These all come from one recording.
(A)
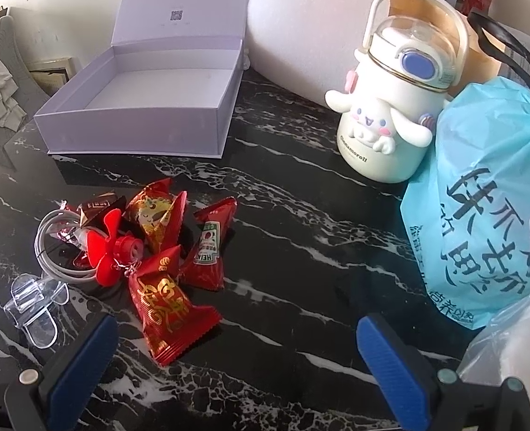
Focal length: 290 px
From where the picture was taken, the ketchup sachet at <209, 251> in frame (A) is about 200 mm away.
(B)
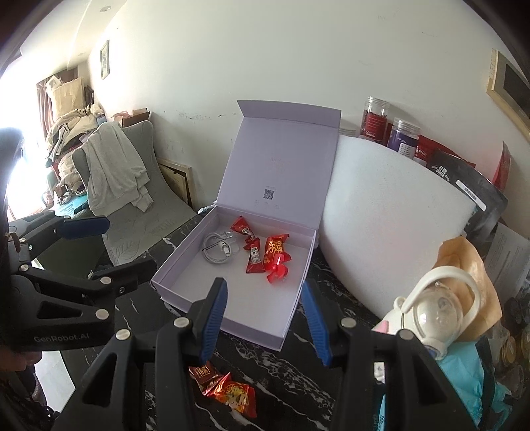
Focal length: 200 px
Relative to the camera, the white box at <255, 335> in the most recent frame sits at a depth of 251 mm.
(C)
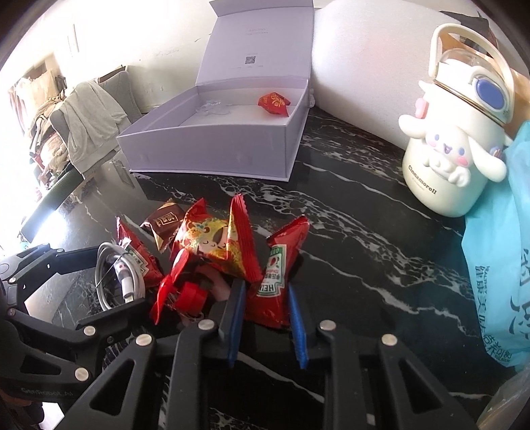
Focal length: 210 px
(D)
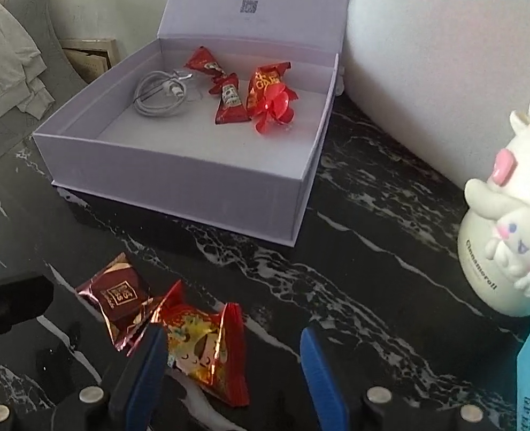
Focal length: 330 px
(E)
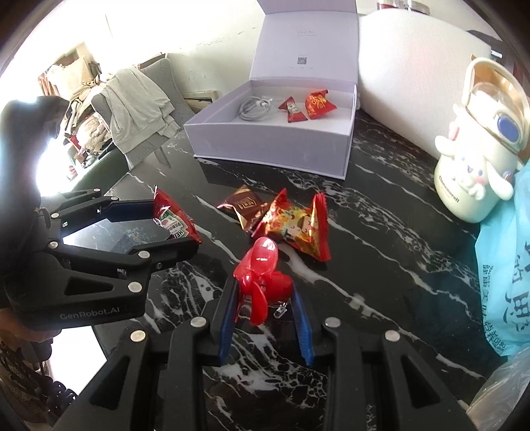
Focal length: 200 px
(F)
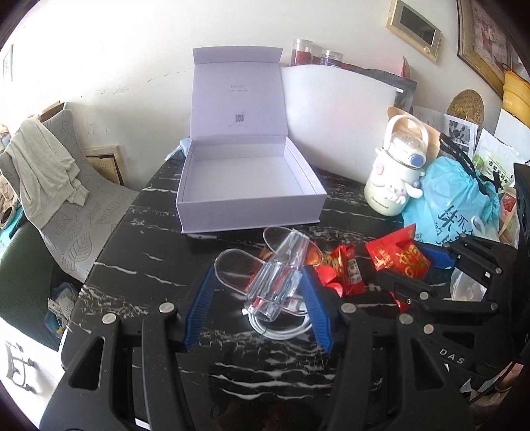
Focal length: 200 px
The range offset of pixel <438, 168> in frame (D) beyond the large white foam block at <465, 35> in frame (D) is 66 mm.
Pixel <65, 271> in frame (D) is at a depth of 200 mm.
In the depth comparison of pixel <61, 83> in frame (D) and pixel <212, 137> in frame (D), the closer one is pixel <212, 137> in frame (D).
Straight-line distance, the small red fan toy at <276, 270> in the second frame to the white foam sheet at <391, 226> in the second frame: 203 mm.
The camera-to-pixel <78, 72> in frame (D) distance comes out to 918 mm.
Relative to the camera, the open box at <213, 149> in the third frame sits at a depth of 192 mm.
